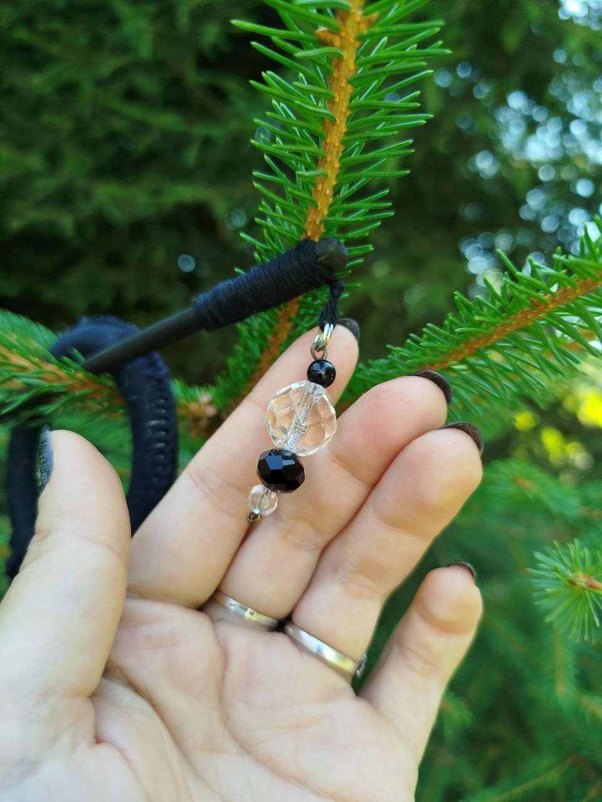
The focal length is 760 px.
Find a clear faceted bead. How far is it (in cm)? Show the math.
Location: (301, 418)
Edges: (298, 454), (305, 381)
Size in the image = √((305 − 298)² + (454 − 381)²) = 73 px
Physical size ≈ 1.5 cm
Depth = focal length × physical size / size in the image = 760 × 1.5 / 73 = 15.6 cm
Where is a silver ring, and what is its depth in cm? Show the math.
Location: (326, 653)
Edges: (284, 626), (360, 675)
Size in the image = √((360 − 284)² + (675 − 626)²) = 90 px
Physical size ≈ 2.1 cm
Depth = focal length × physical size / size in the image = 760 × 2.1 / 90 = 17.7 cm
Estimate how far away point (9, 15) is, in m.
0.23
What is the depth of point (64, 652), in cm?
14.1
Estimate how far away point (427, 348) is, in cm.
14.6
